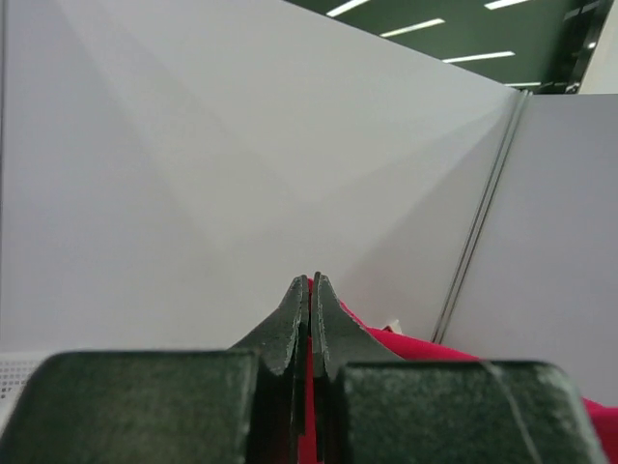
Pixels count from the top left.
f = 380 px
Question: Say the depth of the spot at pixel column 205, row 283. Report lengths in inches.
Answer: about 36.5 in

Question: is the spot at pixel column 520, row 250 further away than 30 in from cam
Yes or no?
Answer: yes

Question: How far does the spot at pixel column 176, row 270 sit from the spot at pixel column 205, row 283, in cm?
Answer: about 7.8 cm

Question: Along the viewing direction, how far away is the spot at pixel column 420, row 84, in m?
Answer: about 0.950 m

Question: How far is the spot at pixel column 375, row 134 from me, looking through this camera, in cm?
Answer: about 95.2 cm

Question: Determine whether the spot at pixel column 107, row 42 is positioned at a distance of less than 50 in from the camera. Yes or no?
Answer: yes

